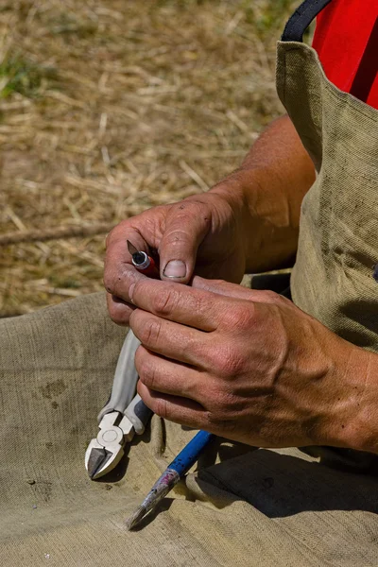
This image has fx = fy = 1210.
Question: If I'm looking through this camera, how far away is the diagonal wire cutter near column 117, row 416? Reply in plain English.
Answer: Roughly 74.4 centimetres from the viewpoint.

